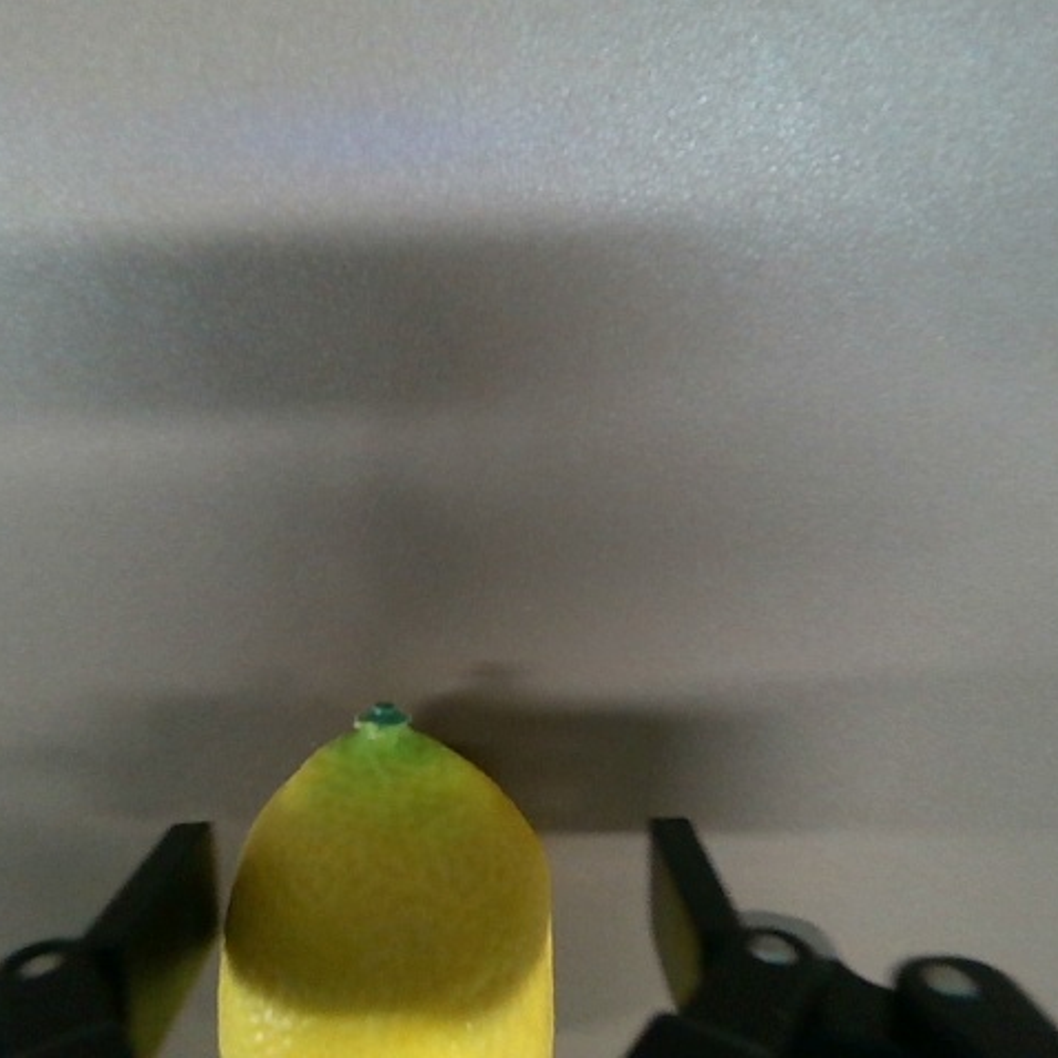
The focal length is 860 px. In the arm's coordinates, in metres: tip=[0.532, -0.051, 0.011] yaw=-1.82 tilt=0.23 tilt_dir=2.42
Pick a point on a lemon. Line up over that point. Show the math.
Lemon: at (388, 901)
Going straight down, the gripper lands at: (433, 842)
Error right in the picture ~ -0.002 m
Error up in the picture ~ 0.014 m, after correcting for the viewing angle (in raw pixels, the point is below the landing spot)
Picture right, in the arm's axes = (cos(yaw), sin(yaw)) = (cos(-1.82), sin(-1.82)) = (-0.247, -0.969)
Picture up, in the arm's axes = (-sin(yaw), cos(yaw)) = (0.969, -0.247)
Move = error right * picture right + error up * picture up = -0.002 * (-0.247, -0.969) + 0.014 * (0.969, -0.247) = (0.014, -0.002) m
Goal = tip + move = (0.532, -0.051) + (0.014, -0.002) = (0.546, -0.053) m
Length of the move = sqrt(0.014**2 + (-0.002)**2) = 0.014 m
Lined up to begin with (within 0.02 m)? 0.014 < 0.02, so yes
